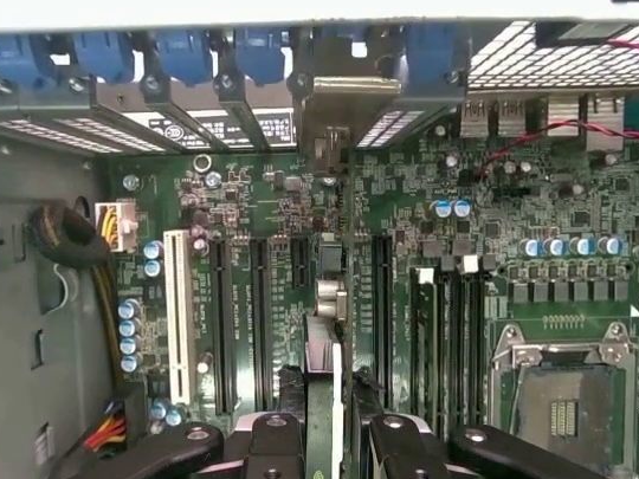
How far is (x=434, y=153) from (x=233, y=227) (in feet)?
0.355

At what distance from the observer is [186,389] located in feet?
0.742

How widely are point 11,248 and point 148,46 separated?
0.097m

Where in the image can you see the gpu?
[329,308]

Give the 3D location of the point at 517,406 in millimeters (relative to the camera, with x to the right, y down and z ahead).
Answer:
(104, 87, 245)

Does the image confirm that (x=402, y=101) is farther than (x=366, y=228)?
No

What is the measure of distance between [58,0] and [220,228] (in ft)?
0.517

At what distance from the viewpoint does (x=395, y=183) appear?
0.238m

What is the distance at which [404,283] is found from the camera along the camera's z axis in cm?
24.0

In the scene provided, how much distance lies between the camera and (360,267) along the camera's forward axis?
23.7cm

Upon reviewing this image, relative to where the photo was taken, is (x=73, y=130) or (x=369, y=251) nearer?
(x=73, y=130)

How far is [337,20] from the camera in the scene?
0.282 feet

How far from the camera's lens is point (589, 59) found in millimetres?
161

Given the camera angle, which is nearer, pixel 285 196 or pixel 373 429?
pixel 373 429

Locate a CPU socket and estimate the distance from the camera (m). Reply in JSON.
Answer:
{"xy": [572, 395], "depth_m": 0.245}

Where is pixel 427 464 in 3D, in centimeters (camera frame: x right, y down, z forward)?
(2.0, 4.2, 8.8)

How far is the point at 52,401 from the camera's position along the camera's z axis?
0.187 meters

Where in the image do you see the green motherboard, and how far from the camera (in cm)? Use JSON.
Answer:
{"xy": [483, 200], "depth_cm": 23.9}

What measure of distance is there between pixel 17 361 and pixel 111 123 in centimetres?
9.5

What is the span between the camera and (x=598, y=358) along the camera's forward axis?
24.5 cm
